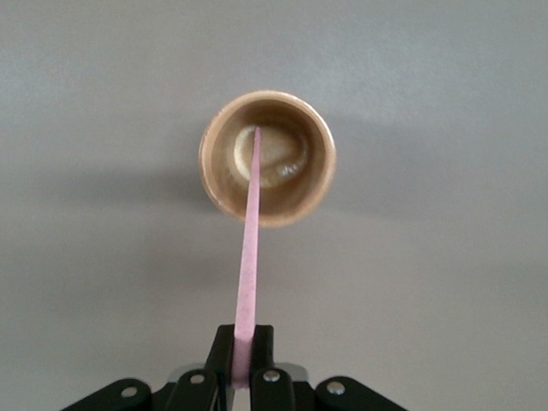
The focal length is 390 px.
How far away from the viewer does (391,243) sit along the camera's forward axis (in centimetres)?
36.2

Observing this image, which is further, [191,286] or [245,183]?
[191,286]

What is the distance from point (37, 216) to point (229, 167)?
0.663 feet

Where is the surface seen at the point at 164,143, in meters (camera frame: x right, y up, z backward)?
(-0.100, 0.057, -0.348)

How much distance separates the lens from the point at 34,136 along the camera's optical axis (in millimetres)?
349

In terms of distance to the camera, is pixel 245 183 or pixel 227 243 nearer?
pixel 245 183

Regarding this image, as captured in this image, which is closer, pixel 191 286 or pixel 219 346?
pixel 219 346

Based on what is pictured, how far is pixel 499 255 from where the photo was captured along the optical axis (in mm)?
362

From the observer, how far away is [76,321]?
383 millimetres

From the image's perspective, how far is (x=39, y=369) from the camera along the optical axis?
394 millimetres

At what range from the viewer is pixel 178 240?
0.366 meters

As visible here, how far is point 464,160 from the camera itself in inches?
13.63

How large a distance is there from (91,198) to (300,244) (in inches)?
7.93

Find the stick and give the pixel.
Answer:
(249,254)

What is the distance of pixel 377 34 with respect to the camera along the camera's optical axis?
328mm

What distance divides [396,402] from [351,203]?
0.214 metres

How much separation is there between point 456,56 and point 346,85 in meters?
0.096

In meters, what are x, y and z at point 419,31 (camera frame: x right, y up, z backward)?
(0.123, 0.148, -0.327)
